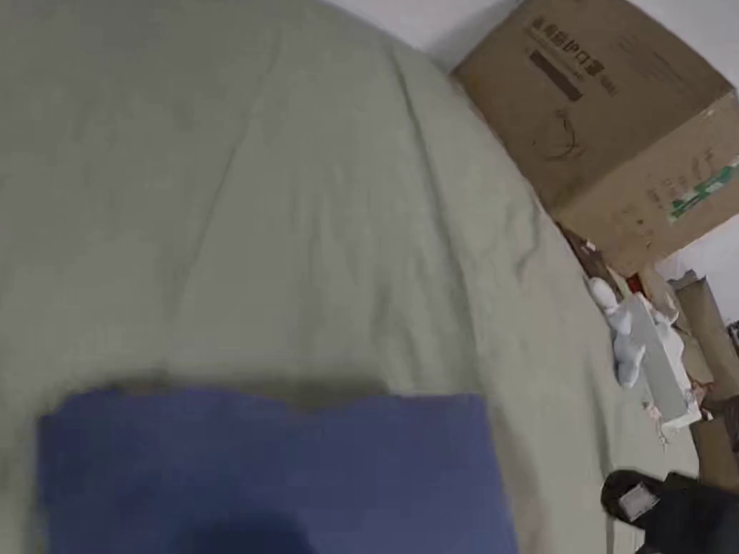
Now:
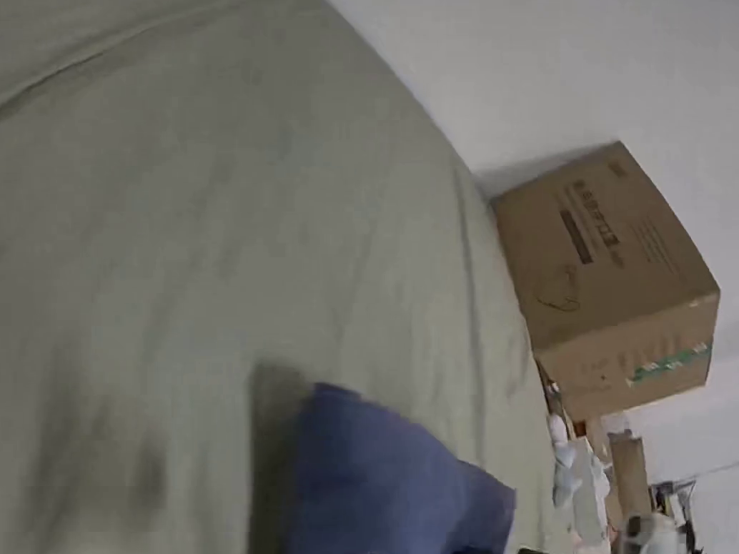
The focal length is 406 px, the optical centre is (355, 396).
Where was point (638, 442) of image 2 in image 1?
[703, 283]
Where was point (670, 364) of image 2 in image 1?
[709, 188]
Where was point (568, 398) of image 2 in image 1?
[610, 254]
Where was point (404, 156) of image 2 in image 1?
[297, 57]
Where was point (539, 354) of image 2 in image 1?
[557, 214]
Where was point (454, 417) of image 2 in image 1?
[418, 327]
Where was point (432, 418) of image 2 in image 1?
[377, 347]
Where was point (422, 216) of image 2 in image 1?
[333, 109]
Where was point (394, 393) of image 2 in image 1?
[295, 338]
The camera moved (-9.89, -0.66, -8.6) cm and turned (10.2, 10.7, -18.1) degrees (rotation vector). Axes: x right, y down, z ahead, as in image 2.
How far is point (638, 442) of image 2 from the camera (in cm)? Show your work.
Match in image 1: (703, 283)
Lens distortion: too large to triangulate
Estimated depth: about 151.8 cm
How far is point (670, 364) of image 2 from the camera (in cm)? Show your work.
Match in image 1: (709, 188)
Lens distortion: too large to triangulate
Estimated depth: about 90.6 cm
